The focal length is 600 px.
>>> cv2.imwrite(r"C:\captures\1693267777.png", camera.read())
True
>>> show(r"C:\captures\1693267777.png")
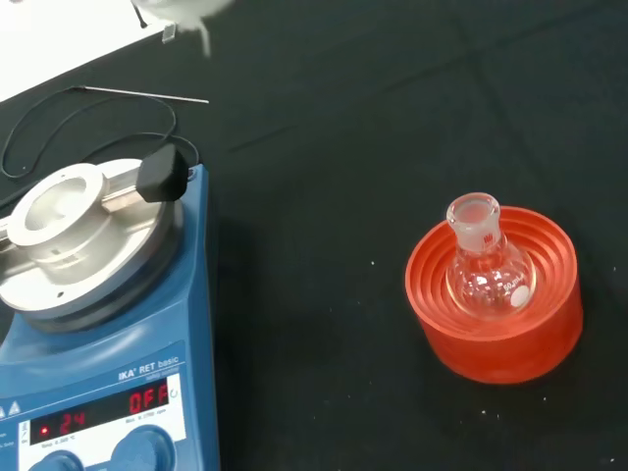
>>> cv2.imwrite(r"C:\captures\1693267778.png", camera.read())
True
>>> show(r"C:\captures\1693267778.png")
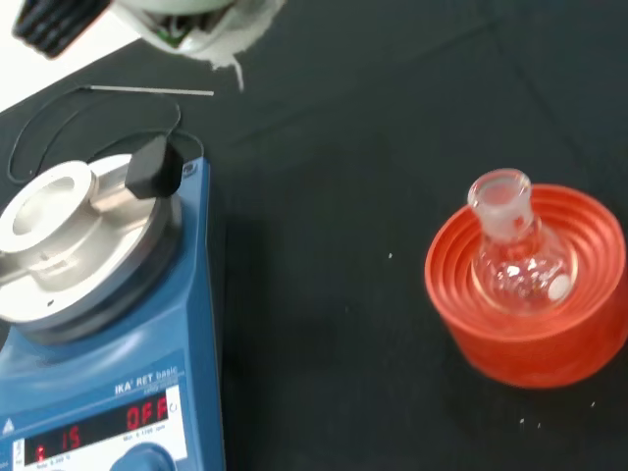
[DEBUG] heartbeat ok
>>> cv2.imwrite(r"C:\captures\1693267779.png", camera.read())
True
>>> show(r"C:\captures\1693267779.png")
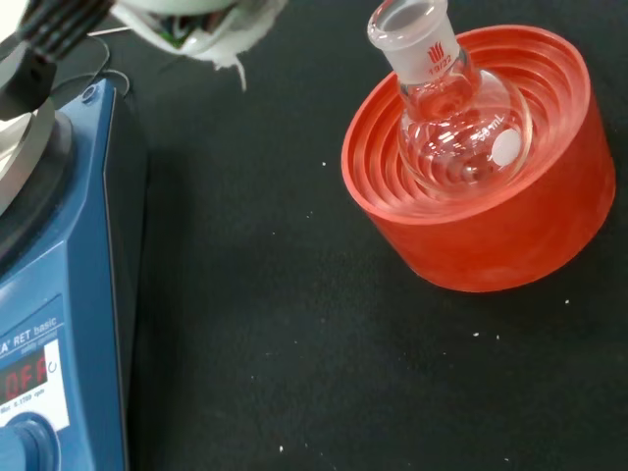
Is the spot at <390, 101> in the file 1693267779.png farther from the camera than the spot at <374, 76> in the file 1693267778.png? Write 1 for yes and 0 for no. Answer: 0
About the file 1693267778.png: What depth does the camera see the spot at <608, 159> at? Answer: Approx. 37.1 cm.
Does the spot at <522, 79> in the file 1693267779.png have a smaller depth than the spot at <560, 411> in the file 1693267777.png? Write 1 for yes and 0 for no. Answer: 1
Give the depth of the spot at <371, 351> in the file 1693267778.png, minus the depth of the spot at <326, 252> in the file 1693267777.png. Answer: -10.7 cm.
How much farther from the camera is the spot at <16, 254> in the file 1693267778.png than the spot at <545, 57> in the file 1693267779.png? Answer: 15.7 cm.
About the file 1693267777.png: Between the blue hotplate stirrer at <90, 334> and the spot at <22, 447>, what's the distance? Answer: Approx. 8.1 cm.
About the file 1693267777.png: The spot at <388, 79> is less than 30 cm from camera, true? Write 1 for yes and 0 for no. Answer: 0
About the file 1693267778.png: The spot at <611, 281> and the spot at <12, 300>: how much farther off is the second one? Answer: Approx. 12.0 cm.
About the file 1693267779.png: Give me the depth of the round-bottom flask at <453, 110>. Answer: Approx. 20.9 cm.
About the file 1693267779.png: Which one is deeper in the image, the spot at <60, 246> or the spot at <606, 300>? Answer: The spot at <60, 246>.
